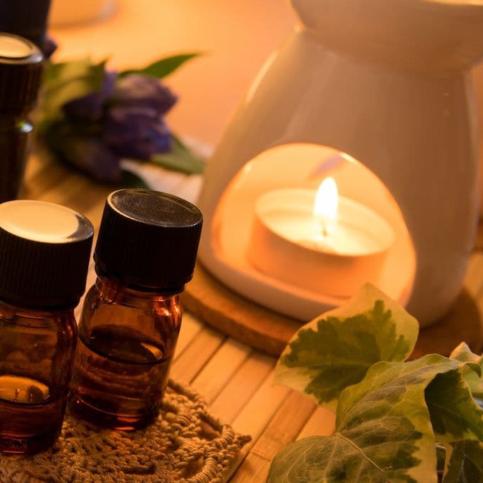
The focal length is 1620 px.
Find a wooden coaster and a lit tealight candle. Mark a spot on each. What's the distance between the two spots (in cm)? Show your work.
Wooden coaster: pixel (284, 328), depth ≈ 44.6 cm
Lit tealight candle: pixel (319, 238), depth ≈ 45.4 cm
Offset in the image plane ≈ 2.7 cm
Depth offset = 45.4 - 44.6 = 0.8 cm
Total distance = √(offset in the image plane² + depth offset²) = √(2.7² + 0.8²) = 2.8 cm
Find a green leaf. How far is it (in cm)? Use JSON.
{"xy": [346, 345], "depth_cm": 39.4}
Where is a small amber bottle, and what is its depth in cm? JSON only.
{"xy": [26, 326], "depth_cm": 36.4}
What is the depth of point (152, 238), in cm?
36.7
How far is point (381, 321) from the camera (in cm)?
38.9
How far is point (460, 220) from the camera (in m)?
0.439
